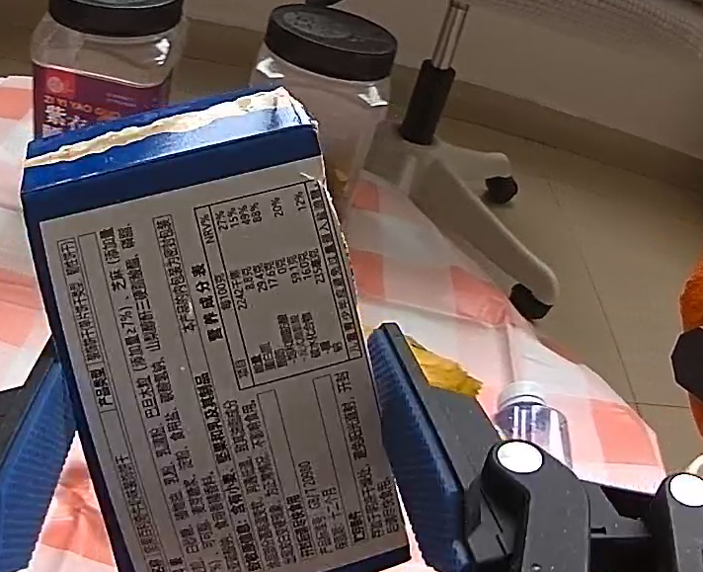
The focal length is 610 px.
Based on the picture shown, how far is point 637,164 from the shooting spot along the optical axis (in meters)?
1.434

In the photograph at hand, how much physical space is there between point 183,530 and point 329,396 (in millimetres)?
36

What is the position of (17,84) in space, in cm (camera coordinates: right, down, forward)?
(-32.6, -19.4, 51.0)

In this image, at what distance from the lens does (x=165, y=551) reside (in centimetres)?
10.1

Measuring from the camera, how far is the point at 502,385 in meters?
0.412

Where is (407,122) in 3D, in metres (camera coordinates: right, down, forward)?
(0.083, -0.229, 0.842)

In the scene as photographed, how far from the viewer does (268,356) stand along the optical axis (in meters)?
0.105

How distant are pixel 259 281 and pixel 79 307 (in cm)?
3.1

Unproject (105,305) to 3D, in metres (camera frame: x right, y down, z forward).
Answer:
(-0.041, 0.004, 0.097)

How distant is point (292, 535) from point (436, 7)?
1.278m

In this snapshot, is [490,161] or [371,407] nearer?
[371,407]

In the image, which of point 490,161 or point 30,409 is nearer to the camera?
point 30,409

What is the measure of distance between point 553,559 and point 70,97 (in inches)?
15.31

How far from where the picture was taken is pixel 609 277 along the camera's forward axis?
3.468ft

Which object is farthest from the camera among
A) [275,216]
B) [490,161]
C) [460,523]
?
[490,161]

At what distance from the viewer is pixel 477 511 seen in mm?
78

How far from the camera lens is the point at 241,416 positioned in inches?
4.09

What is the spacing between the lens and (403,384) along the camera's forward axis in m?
0.102

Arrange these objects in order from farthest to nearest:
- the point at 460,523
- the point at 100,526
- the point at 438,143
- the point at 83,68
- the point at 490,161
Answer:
the point at 490,161 > the point at 438,143 > the point at 83,68 > the point at 100,526 > the point at 460,523

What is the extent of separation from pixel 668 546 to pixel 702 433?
0.374ft

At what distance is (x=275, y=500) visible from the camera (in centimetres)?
10.6

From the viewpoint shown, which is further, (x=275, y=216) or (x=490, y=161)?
(x=490, y=161)

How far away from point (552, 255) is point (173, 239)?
1027 mm
